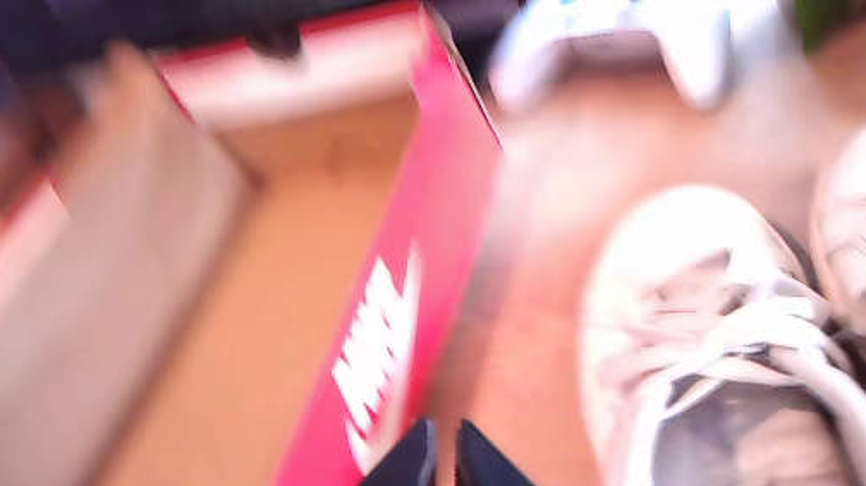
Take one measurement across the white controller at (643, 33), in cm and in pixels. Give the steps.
Physical size ≈ 14.9 cm
Endpoints: (501, 36), (728, 32)
Size in pixels = √((728 − 501)² + (36 − 32)²) = 227 px
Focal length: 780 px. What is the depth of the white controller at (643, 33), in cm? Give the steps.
Depth = focal length × physical size ÷ size in pixels = 780 × 14.9 ÷ 227 = 51.2 cm
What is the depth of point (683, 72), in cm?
45.5
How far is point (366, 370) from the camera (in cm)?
34.4
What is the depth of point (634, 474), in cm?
24.0
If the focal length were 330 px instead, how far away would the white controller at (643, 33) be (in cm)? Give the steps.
Depth = focal length × physical size ÷ size in pixels = 330 × 14.9 ÷ 227 = 21.7 cm
